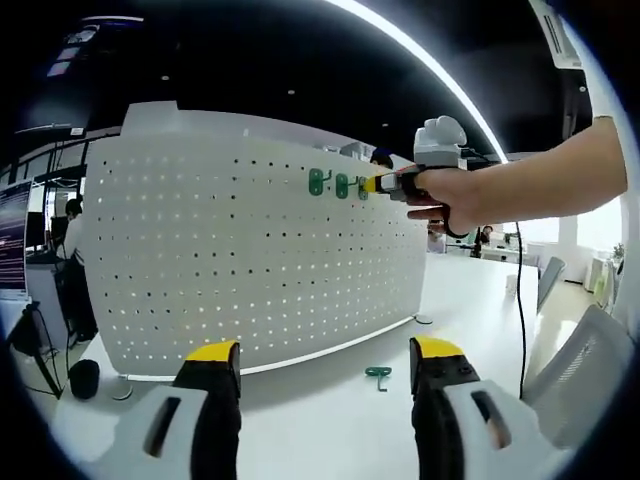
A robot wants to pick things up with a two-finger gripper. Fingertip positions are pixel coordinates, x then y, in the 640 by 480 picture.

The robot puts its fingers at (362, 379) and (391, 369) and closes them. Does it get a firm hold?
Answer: No

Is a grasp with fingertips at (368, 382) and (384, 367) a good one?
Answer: Yes

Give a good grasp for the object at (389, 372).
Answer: [[360, 373], [394, 374]]

